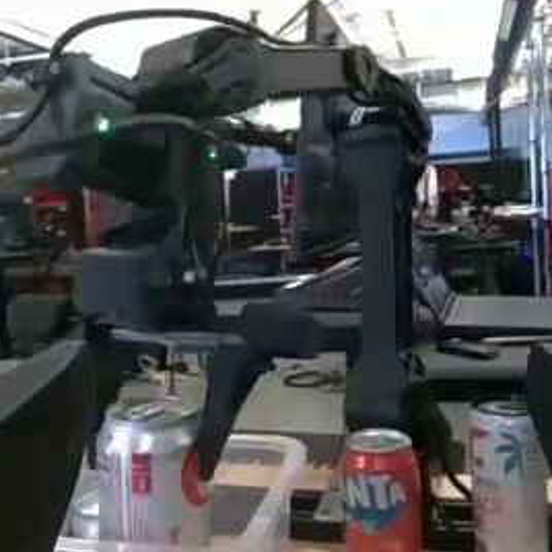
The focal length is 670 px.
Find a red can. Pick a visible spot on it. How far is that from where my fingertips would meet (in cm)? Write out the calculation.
Where the fingertips would meet: pixel (314, 370), depth ≈ 11.0 cm
Red can: pixel (382, 474), depth ≈ 53.7 cm
Ahead = object depth - fingertip depth = 53.7 - 11.0 = 42.7 cm
Right of the fingertips ≈ 9.4 cm
Down from the fingertips ≈ 15.9 cm
Straight-line distance = √(ahead² + right² + down²) = √(42.7² + 9.4² + 15.9²) = 46.5 cm
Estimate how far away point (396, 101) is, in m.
0.58
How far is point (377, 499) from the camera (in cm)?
53.8
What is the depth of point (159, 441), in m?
0.37
